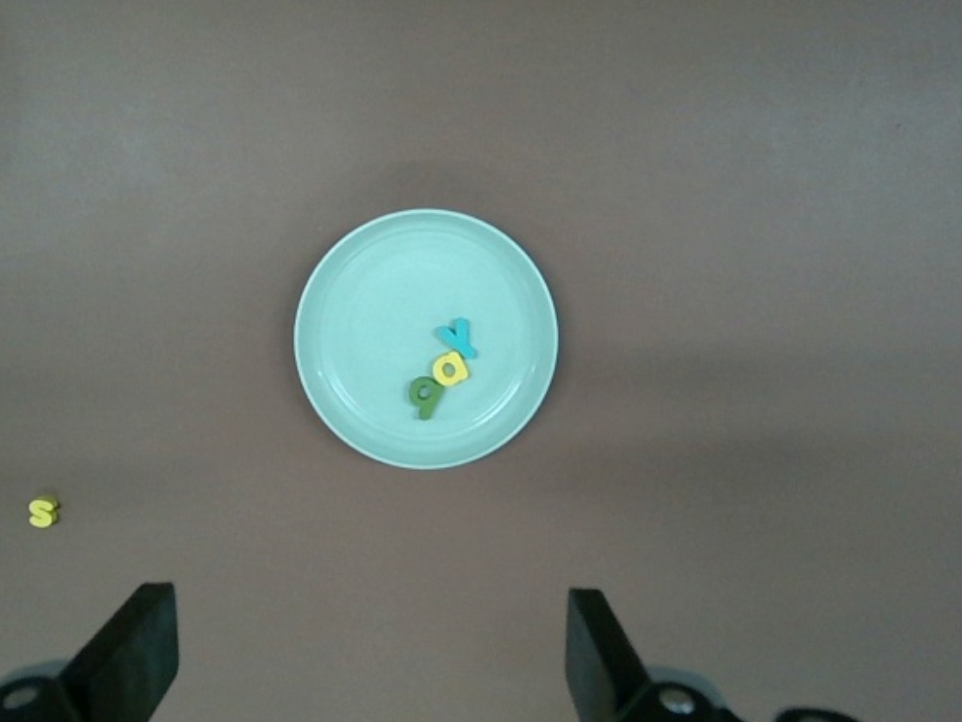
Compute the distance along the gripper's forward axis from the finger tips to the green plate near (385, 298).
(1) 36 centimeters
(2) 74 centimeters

(1) 36 centimeters

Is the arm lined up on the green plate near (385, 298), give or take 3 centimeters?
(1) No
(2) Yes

(1) No

